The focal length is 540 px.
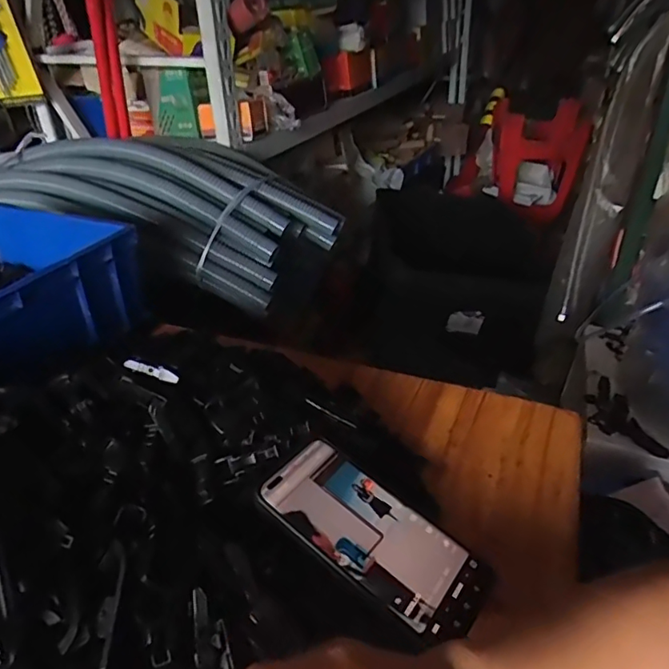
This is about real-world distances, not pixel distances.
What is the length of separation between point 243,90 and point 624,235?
85.8 cm

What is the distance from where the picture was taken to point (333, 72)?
1.410 meters

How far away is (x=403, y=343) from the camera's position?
57.23 inches

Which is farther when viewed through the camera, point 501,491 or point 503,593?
point 501,491

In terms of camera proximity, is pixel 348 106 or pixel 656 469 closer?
pixel 656 469

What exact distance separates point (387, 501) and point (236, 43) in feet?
3.415

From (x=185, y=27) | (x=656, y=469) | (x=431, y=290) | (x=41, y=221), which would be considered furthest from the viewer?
(x=431, y=290)

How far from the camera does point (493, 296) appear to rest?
1246 mm

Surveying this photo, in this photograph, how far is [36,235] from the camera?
688 mm

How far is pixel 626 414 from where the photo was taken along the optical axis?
2.792 ft

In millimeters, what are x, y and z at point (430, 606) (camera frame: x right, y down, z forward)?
(61, 173, 339)

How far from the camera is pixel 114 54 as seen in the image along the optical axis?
94.6 centimetres

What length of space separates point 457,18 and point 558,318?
1.569 m

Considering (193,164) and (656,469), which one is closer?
(656,469)

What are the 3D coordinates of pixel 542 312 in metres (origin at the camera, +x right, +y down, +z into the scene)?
(0.462, -0.049, 1.186)

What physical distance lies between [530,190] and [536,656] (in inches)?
97.47

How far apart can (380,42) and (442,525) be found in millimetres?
1669

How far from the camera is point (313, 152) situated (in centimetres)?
134.7

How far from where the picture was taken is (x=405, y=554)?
0.362m

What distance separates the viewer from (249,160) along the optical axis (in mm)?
973

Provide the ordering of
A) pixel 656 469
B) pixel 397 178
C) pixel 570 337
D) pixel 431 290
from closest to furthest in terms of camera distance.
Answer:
pixel 656 469 < pixel 570 337 < pixel 431 290 < pixel 397 178

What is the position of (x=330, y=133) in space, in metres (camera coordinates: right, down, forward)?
(-0.010, -0.536, 1.425)

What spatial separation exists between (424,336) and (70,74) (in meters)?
1.021
